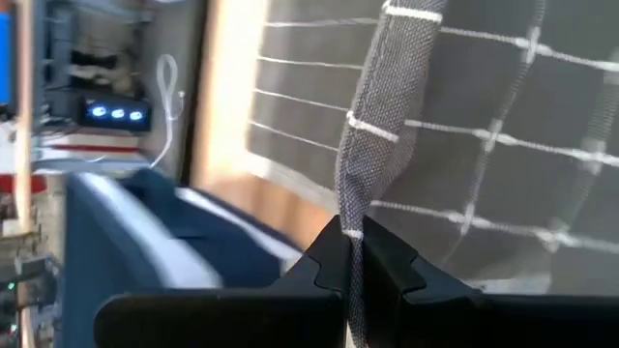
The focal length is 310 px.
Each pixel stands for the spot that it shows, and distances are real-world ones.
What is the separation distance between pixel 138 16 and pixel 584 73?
10.272ft

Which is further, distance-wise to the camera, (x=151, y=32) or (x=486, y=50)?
(x=151, y=32)

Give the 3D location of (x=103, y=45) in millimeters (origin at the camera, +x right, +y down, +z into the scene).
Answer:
(-1979, -1248, 2943)

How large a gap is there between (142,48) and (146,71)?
22.1 centimetres

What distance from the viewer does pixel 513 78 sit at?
0.502ft

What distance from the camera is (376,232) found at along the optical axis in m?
0.088

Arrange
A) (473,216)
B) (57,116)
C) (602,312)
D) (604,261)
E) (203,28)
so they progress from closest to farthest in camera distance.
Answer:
(602,312) < (604,261) < (473,216) < (203,28) < (57,116)

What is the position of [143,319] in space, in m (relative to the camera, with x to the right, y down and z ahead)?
(-0.019, 0.016, 0.036)

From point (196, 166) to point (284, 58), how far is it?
7.58 inches

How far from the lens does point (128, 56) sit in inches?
109.34

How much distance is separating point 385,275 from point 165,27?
102.52 inches

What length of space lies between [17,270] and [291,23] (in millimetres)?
2743

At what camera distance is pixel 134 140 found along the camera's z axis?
2631 mm

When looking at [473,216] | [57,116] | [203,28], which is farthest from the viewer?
[57,116]

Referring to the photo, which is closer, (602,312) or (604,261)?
(602,312)

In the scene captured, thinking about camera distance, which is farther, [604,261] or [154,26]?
[154,26]

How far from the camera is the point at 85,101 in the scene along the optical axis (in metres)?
2.320

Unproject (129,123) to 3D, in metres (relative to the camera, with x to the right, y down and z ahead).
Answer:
(-1.465, -0.431, 2.487)

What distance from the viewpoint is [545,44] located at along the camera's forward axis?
14.3 centimetres

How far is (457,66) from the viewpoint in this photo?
16.7 centimetres

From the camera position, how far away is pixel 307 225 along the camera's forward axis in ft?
0.848

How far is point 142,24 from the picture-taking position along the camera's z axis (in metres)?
2.513

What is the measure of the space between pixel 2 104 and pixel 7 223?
0.787m
